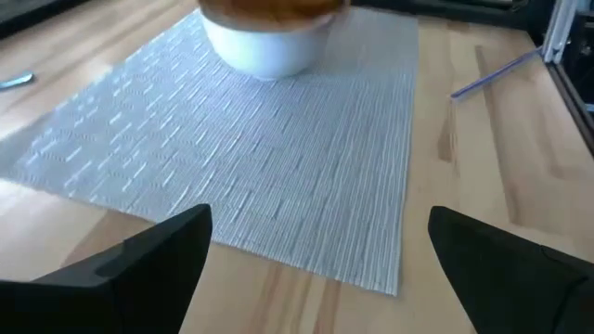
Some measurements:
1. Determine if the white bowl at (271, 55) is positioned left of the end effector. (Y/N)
Y
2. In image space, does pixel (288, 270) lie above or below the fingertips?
below
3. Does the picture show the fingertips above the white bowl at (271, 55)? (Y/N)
N
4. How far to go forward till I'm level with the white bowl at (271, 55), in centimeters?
~24.1 cm
